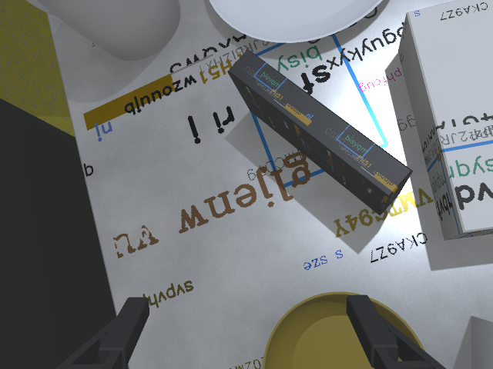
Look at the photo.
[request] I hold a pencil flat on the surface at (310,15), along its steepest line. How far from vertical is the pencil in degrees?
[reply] 90 deg
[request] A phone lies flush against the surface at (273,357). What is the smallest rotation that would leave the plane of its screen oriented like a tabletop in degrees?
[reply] 62 deg
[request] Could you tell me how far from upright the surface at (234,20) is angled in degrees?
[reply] 56 deg
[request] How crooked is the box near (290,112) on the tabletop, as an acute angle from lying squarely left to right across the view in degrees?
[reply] 44 deg
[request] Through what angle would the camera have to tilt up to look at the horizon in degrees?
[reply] 71 deg
